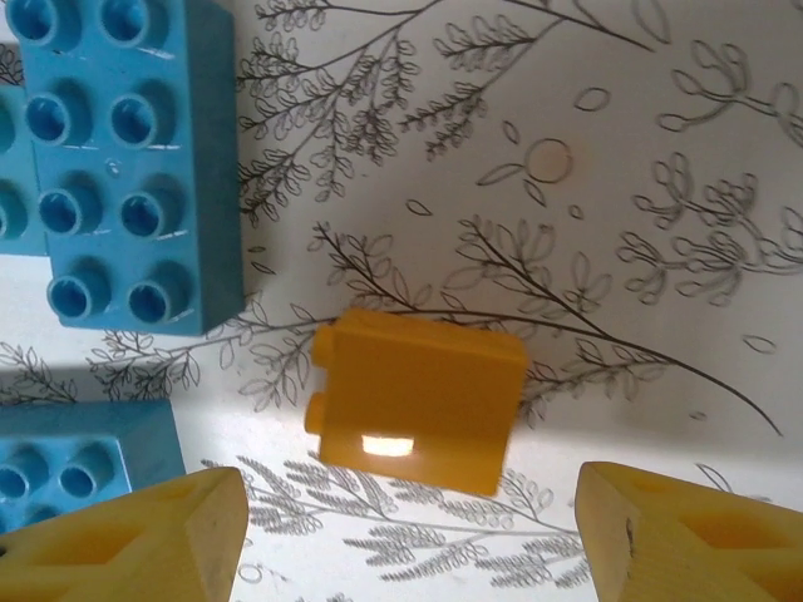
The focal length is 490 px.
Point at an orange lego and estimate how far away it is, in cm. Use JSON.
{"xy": [414, 401], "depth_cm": 9.7}
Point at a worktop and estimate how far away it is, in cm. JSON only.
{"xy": [627, 187], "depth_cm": 9.8}
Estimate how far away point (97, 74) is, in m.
0.085
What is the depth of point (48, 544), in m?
0.065
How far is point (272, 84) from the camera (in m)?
0.101
